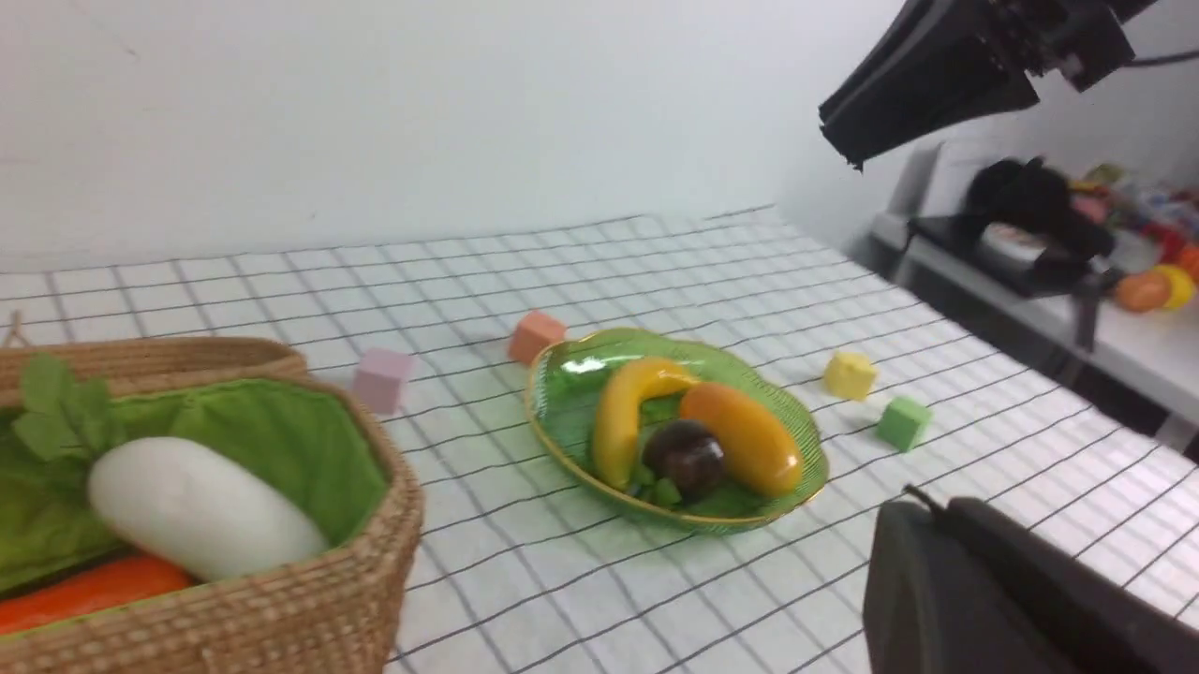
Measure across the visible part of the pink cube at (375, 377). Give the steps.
True size ≈ 3.6 cm
Edges: (355, 370), (402, 387)
Size in pixels = √((402 − 355)² + (387 − 370)²) = 50 px
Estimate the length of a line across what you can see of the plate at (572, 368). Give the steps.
True size ≈ 24.3 cm
Edges: (525, 398), (828, 467)
Size in pixels = √((828 − 525)² + (467 − 398)²) = 311 px
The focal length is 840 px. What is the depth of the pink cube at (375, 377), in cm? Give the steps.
Distance from the camera = focal length × true size / size in pixels = 840 × 3.6 / 50 = 60.5 cm
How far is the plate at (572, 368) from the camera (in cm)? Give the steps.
Distance from the camera = focal length × true size / size in pixels = 840 × 24.3 / 311 = 65.6 cm
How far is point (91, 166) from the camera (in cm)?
69.4
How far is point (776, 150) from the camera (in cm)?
114.7
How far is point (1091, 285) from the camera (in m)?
1.291
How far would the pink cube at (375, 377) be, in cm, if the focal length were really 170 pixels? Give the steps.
Distance from the camera = focal length × true size / size in pixels = 170 × 3.6 / 50 = 12.2 cm
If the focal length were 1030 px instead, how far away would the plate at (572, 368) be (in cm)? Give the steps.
Distance from the camera = focal length × true size / size in pixels = 1030 × 24.3 / 311 = 80.5 cm
